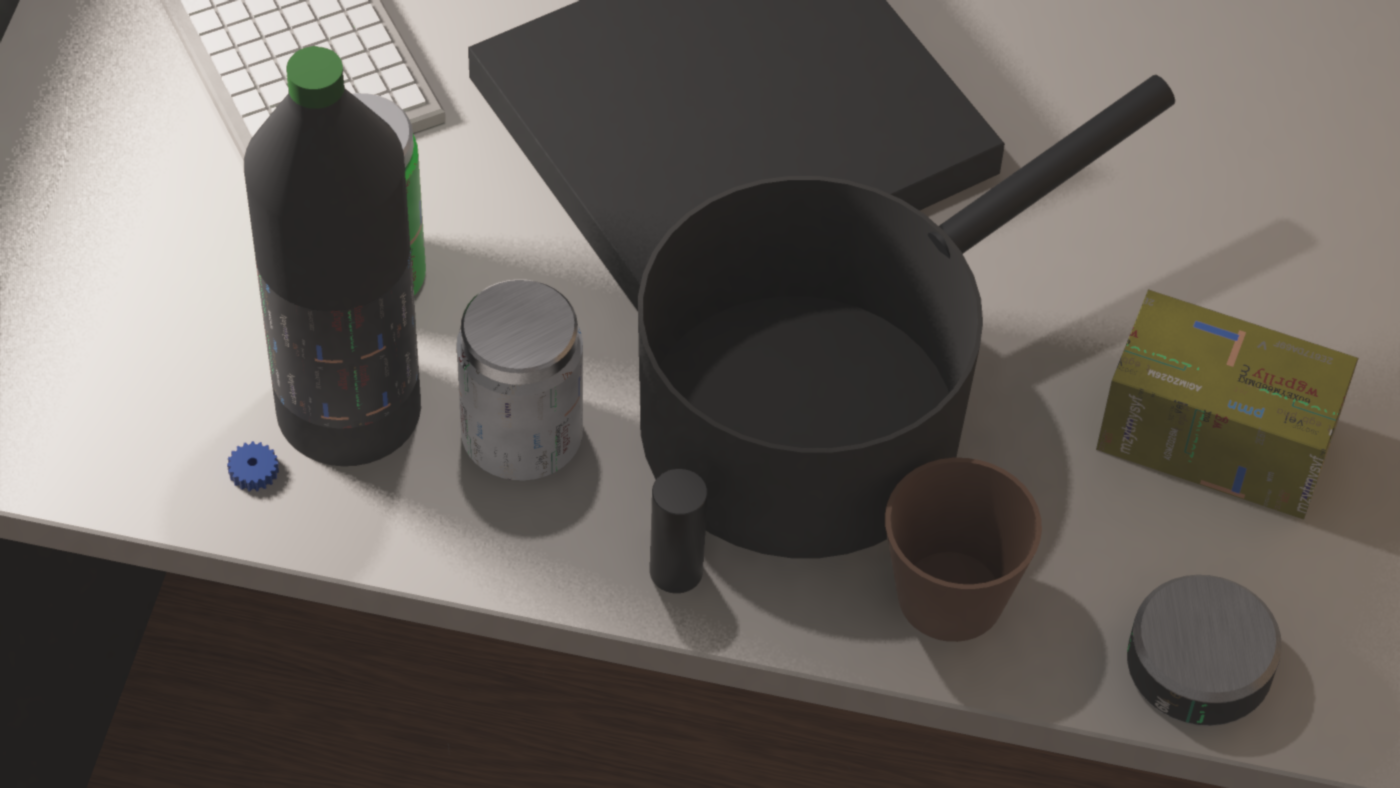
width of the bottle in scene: 0.09 metres
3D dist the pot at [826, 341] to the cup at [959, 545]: 0.17 metres
